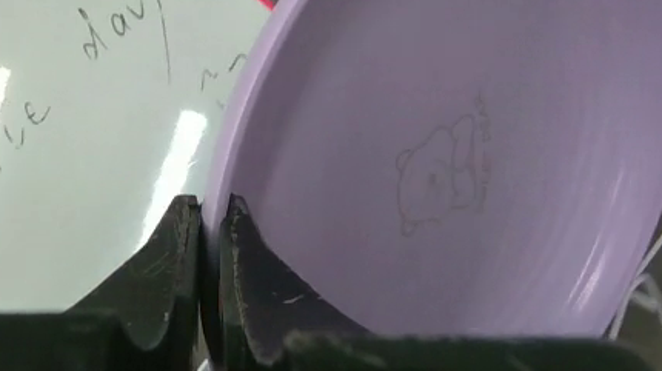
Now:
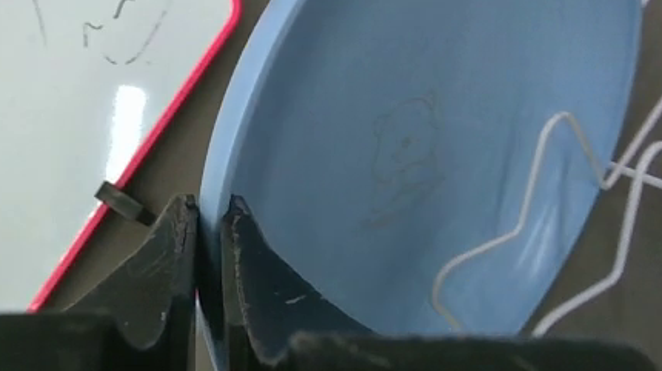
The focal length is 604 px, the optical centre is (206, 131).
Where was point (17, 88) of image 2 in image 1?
[140, 114]
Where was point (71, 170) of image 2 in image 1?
[174, 189]
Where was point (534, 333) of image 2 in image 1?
on the gripper
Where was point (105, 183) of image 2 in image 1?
hidden
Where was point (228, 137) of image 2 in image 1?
moved
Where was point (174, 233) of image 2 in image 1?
on the gripper
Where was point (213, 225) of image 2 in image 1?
on the gripper
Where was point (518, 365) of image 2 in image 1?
on the gripper
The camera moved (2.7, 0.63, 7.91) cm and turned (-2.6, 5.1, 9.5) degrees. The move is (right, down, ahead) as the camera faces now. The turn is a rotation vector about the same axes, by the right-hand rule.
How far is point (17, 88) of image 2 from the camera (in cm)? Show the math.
Match in image 1: (140, 114)
Lens distortion: small
With the camera's turn undone = (140, 114) rotated by (2.6, -5.1, -9.5) degrees = (81, 102)
Parallax in x = 81 - 17 = 64 px
Pixels from centre = 81 - 206 = -125 px
Depth = (focal length × move right - pixels from centre × move ahead) / parallax = (604 × 2.7 - (-125) × 7.91) / 64 = (1630.8 - (-988.75)) / 64 = 2619.55 / 64 = 40.9 cm
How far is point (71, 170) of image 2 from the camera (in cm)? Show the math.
Match in image 1: (174, 189)
Lens distortion: small
With the camera's turn undone = (174, 189) rotated by (2.6, -5.1, -9.5) degrees = (128, 171)
Parallax in x = 128 - 71 = 57 px
Pixels from centre = 128 - 206 = -78 px
Depth = (focal length × move right - pixels from centre × move ahead) / parallax = (604 × 2.7 - (-78) × 7.91) / 57 = (1630.8 - (-616.98)) / 57 = 2247.78 / 57 = 39.4 cm
